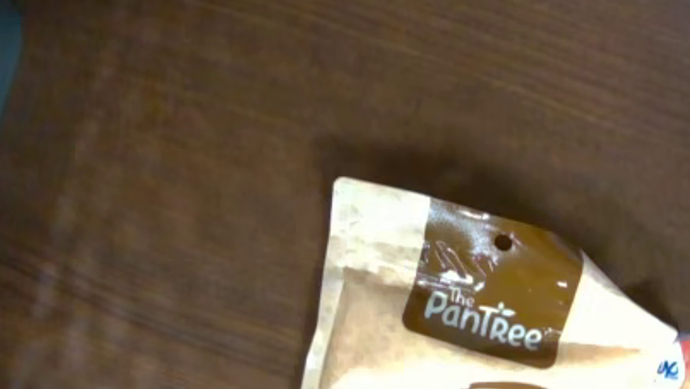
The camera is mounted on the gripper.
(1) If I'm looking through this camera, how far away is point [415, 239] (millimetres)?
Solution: approximately 250 mm
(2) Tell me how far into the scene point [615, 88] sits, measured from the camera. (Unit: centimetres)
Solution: approximately 26.5 cm
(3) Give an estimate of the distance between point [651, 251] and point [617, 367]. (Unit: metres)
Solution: approximately 0.064 m
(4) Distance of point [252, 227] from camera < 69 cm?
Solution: yes
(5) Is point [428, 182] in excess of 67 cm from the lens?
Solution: no
